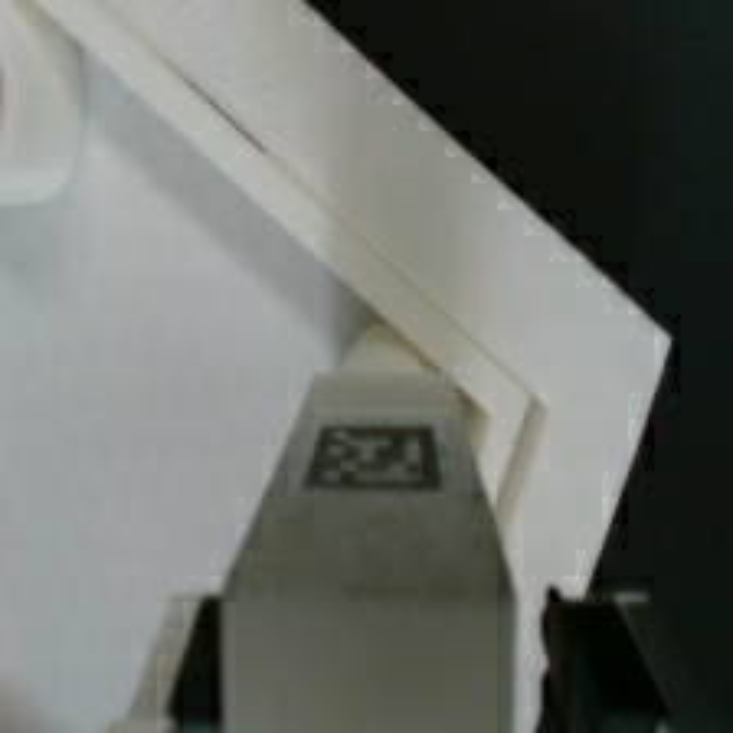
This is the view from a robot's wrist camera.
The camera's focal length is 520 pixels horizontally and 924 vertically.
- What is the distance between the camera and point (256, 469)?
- about 15.4 centimetres
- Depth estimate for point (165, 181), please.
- about 14.6 centimetres
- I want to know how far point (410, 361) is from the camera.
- about 12.5 centimetres
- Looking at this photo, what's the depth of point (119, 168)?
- about 14.7 centimetres
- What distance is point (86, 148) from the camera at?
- about 14.7 centimetres
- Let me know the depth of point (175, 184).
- about 14.6 centimetres
